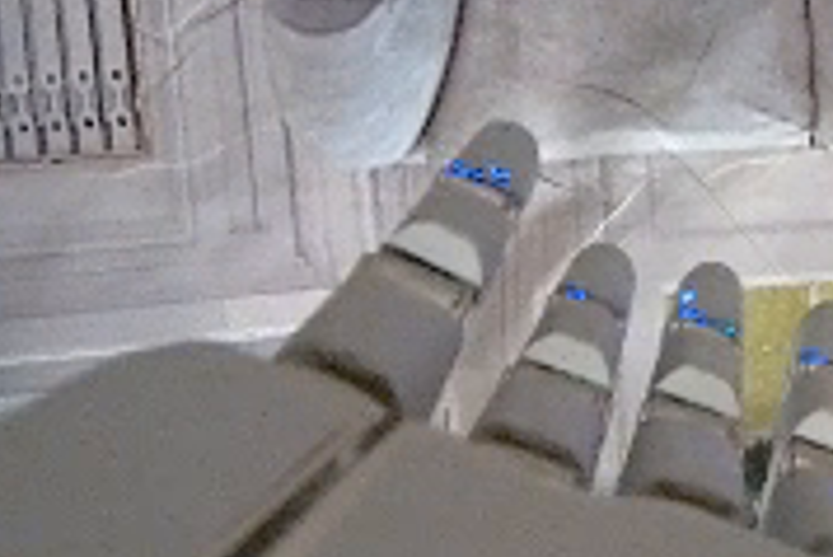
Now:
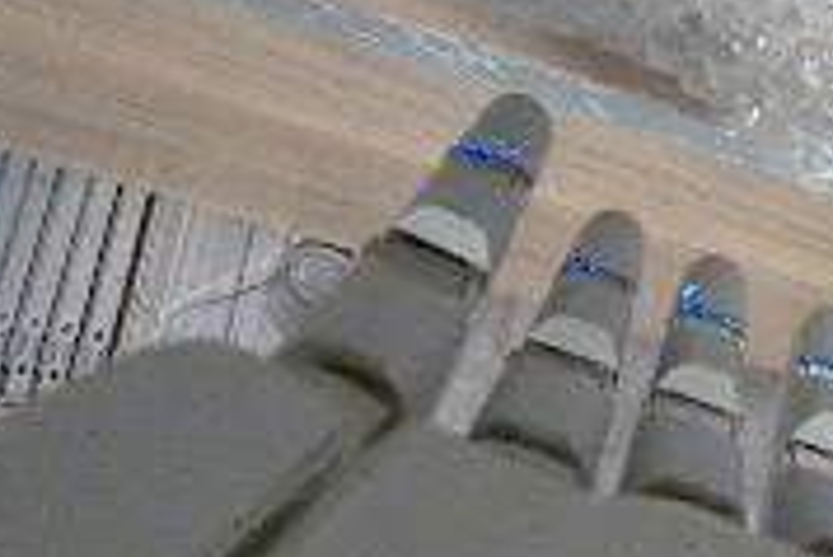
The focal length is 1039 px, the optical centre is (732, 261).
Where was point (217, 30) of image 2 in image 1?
out of view
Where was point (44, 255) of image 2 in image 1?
[32, 7]
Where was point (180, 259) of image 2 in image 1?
out of view
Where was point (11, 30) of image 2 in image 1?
out of view
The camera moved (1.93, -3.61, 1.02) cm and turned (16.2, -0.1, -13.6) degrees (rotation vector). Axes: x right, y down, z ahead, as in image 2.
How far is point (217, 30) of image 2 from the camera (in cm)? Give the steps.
Match in image 1: out of view, so can't triangulate
Depth: about 24.8 cm
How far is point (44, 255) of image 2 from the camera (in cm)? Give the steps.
Match in image 1: (32, 7)
Lens distortion: small, but non-square pixels can throw off triangulation
Depth: about 44.8 cm
